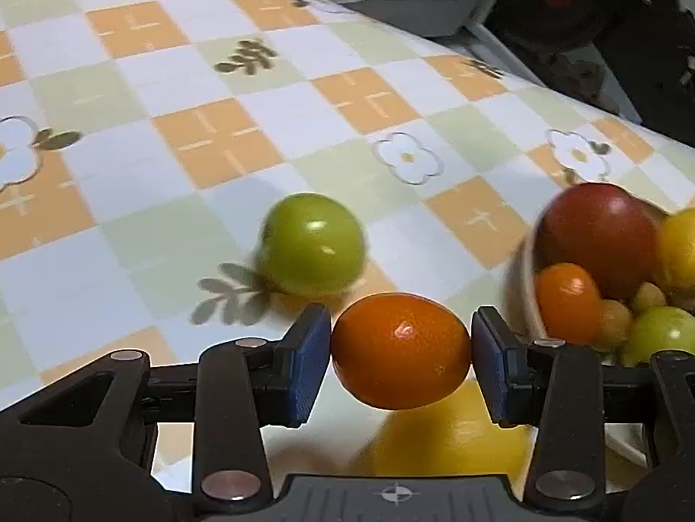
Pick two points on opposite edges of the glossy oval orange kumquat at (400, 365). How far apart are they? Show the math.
Real size ~ 3.2 cm
Edges: (400, 292), (400, 410)
Size in pixels = 410 - 292 = 118 px
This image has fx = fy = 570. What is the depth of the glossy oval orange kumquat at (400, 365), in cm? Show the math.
Depth = focal length * real size / size in pixels = 570 * 3.2 / 118 = 15.5 cm
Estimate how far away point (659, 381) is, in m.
0.085
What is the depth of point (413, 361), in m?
0.140
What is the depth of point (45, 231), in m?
0.217
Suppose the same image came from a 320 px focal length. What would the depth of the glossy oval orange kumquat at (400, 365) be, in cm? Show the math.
Depth = focal length * real size / size in pixels = 320 * 3.2 / 118 = 8.7 cm
